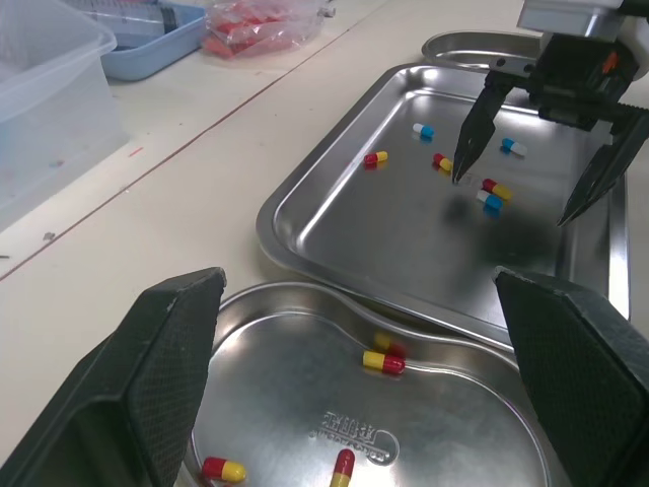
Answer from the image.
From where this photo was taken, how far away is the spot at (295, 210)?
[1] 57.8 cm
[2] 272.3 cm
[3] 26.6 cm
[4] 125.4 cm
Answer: 3
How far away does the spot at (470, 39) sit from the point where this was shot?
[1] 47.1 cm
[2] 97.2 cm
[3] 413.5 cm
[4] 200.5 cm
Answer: 1
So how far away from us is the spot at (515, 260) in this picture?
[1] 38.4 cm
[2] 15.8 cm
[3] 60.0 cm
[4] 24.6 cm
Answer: 4
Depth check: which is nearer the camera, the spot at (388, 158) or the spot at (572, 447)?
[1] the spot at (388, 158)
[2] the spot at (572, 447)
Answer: 2
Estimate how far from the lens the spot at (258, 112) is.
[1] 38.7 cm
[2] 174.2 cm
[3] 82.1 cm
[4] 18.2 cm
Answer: 1
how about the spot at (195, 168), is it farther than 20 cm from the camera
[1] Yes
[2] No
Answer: 1
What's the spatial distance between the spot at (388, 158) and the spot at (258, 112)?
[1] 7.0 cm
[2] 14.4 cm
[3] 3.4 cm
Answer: 2
